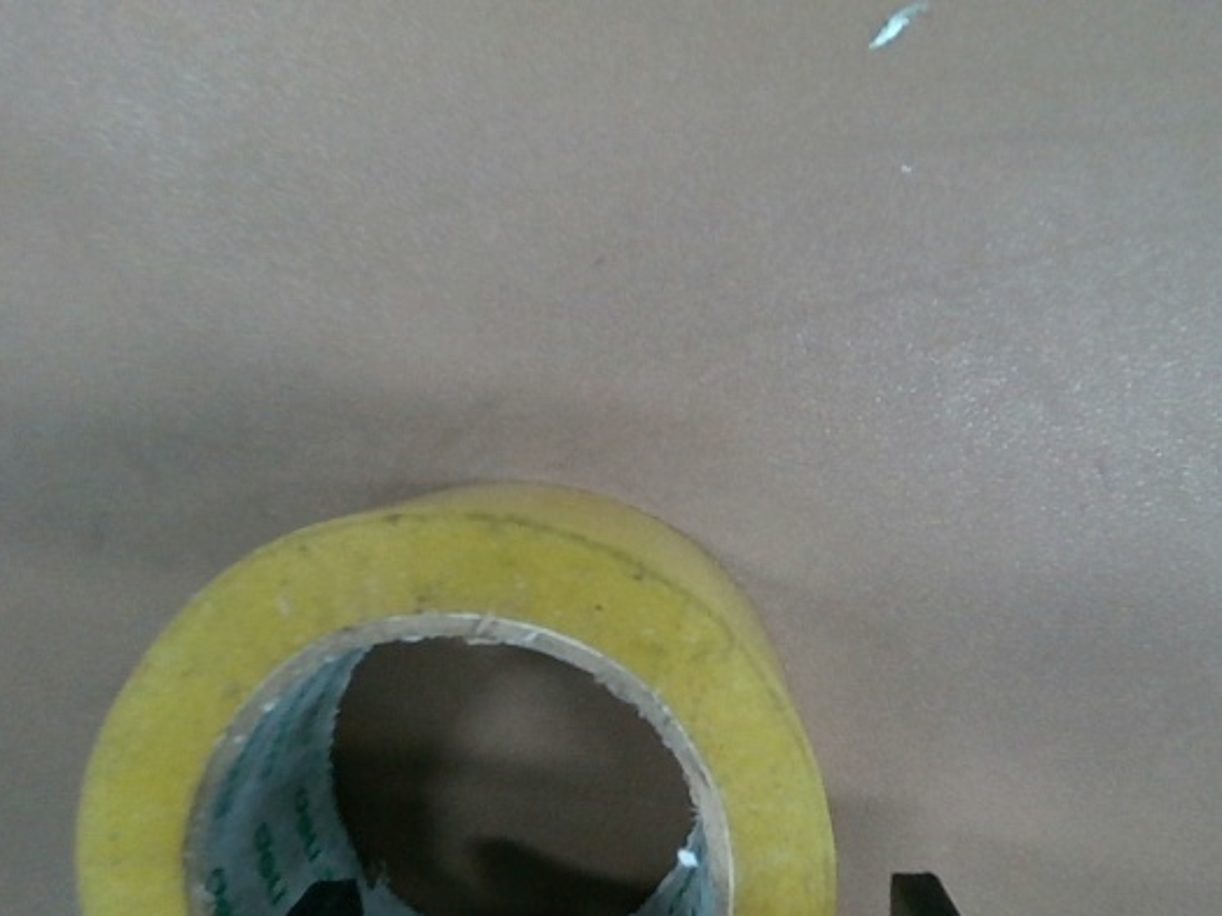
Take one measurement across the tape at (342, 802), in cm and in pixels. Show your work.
Real span ~ 10.5 cm
Opposite edges: (82, 802), (825, 802)
Span in the image = 825 - 82 = 743 px
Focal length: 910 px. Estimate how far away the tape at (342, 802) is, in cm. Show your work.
Depth = focal length * real span / span in the image = 910 * 10.5 / 743 = 12.9 cm
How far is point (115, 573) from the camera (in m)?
0.160
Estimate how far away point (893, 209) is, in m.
0.148
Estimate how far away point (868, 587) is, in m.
0.157
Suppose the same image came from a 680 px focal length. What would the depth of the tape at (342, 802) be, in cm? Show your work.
Depth = focal length * real span / span in the image = 680 * 10.5 / 743 = 9.6 cm
